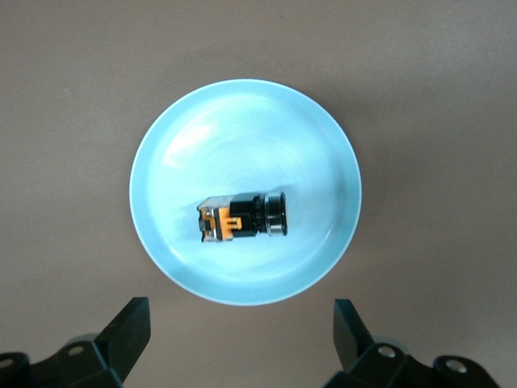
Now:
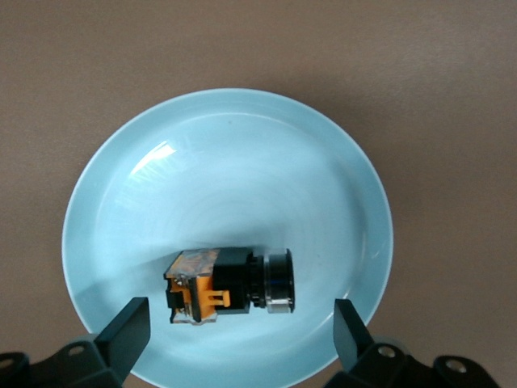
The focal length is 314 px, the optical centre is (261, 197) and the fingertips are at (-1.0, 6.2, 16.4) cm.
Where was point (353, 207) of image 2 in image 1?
[334, 167]
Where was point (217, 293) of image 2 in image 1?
[233, 220]
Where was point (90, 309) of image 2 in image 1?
[147, 232]
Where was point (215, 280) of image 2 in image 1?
[231, 211]
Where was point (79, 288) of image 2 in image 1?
[140, 218]
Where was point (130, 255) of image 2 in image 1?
[174, 199]
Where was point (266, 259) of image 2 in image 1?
[267, 198]
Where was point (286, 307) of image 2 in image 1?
[280, 231]
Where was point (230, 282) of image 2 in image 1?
[241, 213]
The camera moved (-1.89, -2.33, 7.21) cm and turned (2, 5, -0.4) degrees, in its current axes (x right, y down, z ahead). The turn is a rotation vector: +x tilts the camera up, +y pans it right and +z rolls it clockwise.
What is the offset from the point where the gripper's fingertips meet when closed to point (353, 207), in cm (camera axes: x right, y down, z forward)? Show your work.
Match in image 1: (334, 167)
Lens distortion: small
With the camera's turn undone = (334, 167) rotated by (-2, -5, 0.4) degrees = (306, 179)
Shift in x = 306 − 353 = -47 px
Pixels from centre = 306 − 261 = 45 px
Depth = (focal length × move right − pixels from centre × move ahead) ÷ shift = (314 × (-1.89) − 45 × 7.21) ÷ (-47) = (-593.46 − 324.45) ÷ (-47) = -917.91 ÷ (-47) = 19.5 cm
Right of the camera = (x − centre x) × depth ÷ focal length = (353 − 261) × 19.5 ÷ 314 = 5.7 cm
Down from the camera = (y − centre y) × depth ÷ focal length = (207 − 197) × 19.5 ÷ 314 = 0.6 cm
From the fingertips = (right, down, depth) − fingertips = (5.7, 0.6, 19.5) − (-1.0, 6.2, 16.4) = (6.7, -5.6, 3.1) cm
Would closing now pinch that exact spot? no
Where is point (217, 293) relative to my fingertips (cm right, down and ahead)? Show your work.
Match in image 1: (233, 220)
Lens distortion: small
With the camera's turn undone = (233, 220) rotated by (-2, -5, 0.4) degrees = (205, 231)
Shift in y = 231 − 293 = -62 px
Pixels from centre = 231 − 197 = 34 px
Depth = (focal length × move down − pixels from centre × move ahead) ÷ shift = (314 × (-2.33) − 34 × 7.21) ÷ (-62) = (-731.62 − 245.14) ÷ (-62) = -976.76 ÷ (-62) = 15.8 cm
Right of the camera = (x − centre x) × depth ÷ focal length = (217 − 261) × 15.8 ÷ 314 = -2.2 cm
Down from the camera = (y − centre y) × depth ÷ focal length = (293 − 197) × 15.8 ÷ 314 = 4.8 cm
From the fingertips = (right, down, depth) − fingertips = (-2.2, 4.8, 15.8) − (-1.0, 6.2, 16.4) = (-1.2, -1.4, -0.6) cm
Would closing now pinch that exact spot? maybe
